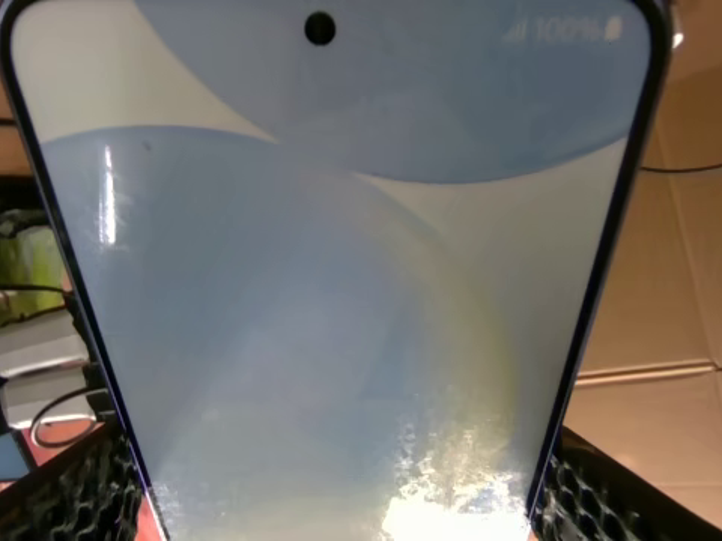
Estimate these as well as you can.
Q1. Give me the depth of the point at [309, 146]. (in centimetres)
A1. about 5.8 cm

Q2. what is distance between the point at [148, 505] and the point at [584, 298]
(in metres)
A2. about 0.086 m

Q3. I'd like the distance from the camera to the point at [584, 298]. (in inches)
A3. about 2.7 in

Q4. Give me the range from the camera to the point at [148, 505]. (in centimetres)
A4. about 9.1 cm

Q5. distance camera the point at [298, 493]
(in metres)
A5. about 0.091 m

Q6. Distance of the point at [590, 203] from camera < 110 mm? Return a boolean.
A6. true

